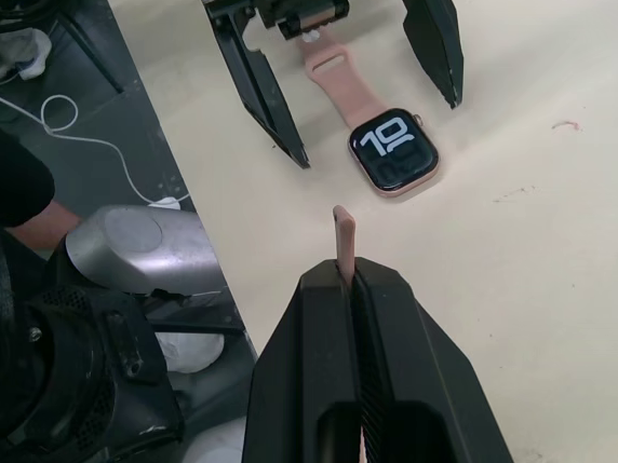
Next, the distance between the point at (405, 289) and the point at (14, 427). Report lengths in inches. 9.3 inches
From the camera's point of view, which is nearer: the point at (512, 232) or the point at (252, 225)? the point at (512, 232)
checking depth order, the point at (460, 250) or the point at (405, 289) nearer the camera? the point at (405, 289)
Tell me if the point at (14, 427) is farther away than the point at (526, 217). True or false? true
How distant is the point at (526, 217) from the point at (553, 208)? Report lengths in inches. 0.4 inches
